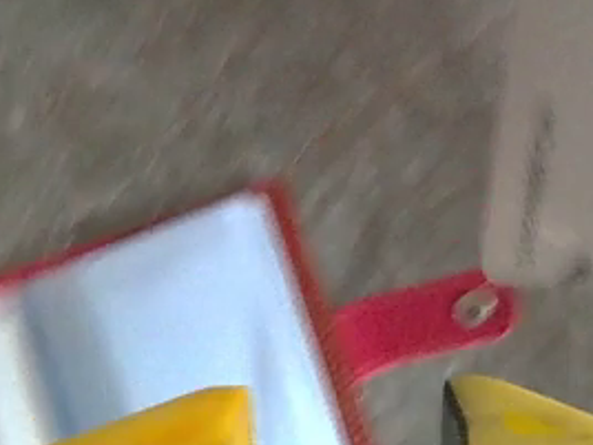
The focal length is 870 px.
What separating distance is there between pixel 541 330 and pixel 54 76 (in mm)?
221

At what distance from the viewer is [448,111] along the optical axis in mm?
330

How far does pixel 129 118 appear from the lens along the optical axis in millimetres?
218

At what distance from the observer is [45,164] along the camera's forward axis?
0.651ft

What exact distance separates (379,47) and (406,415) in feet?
0.407

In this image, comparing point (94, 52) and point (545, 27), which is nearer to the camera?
point (545, 27)

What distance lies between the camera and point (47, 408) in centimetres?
17.8

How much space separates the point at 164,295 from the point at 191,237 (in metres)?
0.020

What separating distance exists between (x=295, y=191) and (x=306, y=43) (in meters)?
0.051

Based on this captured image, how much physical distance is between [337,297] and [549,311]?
12.9 centimetres

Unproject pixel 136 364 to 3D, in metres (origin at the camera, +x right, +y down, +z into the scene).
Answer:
(-0.034, 0.030, 0.194)

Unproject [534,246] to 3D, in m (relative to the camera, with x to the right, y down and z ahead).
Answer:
(0.034, 0.003, 0.124)

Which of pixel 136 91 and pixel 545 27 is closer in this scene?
pixel 545 27

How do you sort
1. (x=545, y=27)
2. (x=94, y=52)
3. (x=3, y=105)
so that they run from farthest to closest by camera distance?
(x=94, y=52), (x=3, y=105), (x=545, y=27)

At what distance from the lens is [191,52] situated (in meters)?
0.238

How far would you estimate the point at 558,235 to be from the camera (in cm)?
12.3

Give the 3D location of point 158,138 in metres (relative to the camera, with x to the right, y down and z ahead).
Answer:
(-0.035, -0.022, 0.224)

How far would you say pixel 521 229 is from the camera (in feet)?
0.403

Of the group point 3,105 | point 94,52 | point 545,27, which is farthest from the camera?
point 94,52

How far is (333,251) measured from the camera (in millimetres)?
265

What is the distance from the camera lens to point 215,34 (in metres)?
0.246

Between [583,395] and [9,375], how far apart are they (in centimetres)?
25.4
